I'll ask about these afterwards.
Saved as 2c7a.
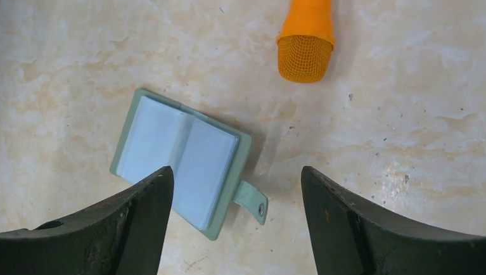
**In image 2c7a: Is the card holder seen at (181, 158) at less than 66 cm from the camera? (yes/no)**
yes

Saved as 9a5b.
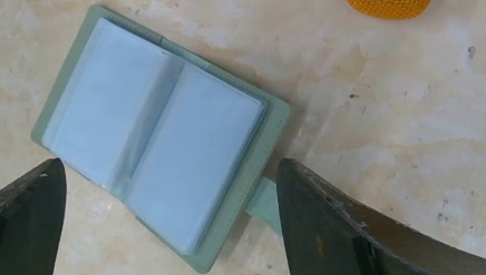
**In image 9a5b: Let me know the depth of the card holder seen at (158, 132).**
approx. 28.6 cm

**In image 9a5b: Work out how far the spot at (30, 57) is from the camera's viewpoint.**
approx. 33.0 cm

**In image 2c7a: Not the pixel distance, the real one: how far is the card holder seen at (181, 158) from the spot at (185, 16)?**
approx. 15.4 cm

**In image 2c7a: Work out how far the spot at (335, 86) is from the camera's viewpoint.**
approx. 25.0 cm

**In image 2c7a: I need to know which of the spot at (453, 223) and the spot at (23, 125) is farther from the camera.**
the spot at (23, 125)

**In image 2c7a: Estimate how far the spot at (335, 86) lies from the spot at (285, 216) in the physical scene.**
approx. 13.0 cm

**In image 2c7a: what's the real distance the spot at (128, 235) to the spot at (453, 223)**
approx. 25.1 cm

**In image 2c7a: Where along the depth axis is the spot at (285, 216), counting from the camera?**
approx. 26.4 cm

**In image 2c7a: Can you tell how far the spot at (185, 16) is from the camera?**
approx. 29.6 cm

